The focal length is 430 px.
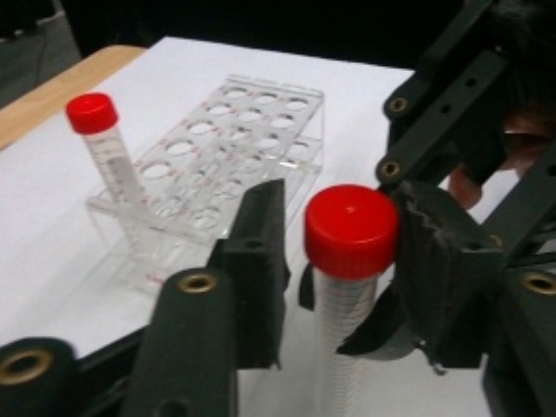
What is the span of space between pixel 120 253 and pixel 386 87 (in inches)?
12.24

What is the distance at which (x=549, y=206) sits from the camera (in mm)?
93

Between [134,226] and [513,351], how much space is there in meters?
0.203

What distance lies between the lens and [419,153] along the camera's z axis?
0.410 feet

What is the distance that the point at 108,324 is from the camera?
0.258 metres

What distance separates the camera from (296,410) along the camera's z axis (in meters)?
0.214

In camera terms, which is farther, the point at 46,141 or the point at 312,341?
the point at 46,141

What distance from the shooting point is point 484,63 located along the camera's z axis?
122 millimetres

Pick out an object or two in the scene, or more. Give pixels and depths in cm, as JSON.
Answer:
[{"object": "red cap", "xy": [353, 231], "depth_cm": 8.7}]

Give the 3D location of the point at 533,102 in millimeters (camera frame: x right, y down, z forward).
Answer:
(81, -33, 129)

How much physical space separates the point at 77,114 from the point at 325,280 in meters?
0.150

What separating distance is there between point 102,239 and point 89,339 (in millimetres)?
80

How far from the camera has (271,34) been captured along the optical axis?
1117 mm

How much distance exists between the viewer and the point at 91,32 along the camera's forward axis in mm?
1351

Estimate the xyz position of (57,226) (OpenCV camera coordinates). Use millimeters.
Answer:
(-161, 13, 320)

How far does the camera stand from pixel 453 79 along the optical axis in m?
0.134

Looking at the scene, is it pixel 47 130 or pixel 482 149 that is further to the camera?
pixel 47 130

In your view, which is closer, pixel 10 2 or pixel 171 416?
pixel 171 416
